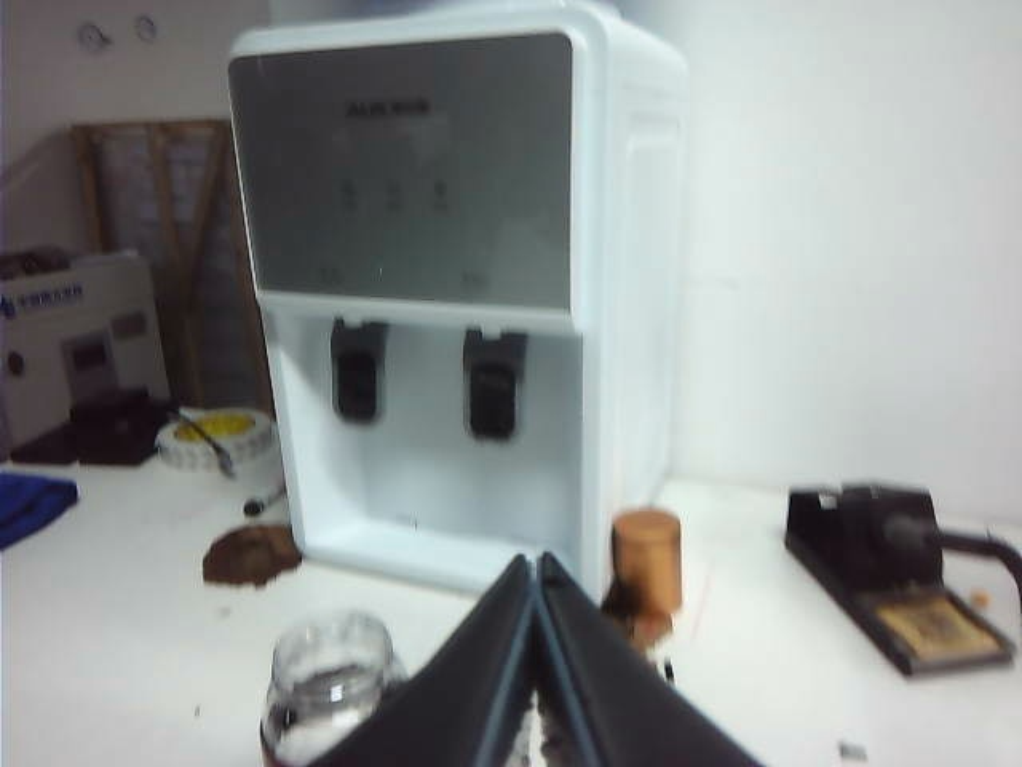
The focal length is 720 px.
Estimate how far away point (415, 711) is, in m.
0.069
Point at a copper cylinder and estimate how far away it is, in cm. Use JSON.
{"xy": [647, 560], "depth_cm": 49.1}
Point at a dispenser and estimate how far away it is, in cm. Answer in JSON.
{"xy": [449, 240], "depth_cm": 43.2}
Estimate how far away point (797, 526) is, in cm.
57.7
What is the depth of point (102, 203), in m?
2.199
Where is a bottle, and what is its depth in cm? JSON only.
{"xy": [328, 689], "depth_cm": 27.6}
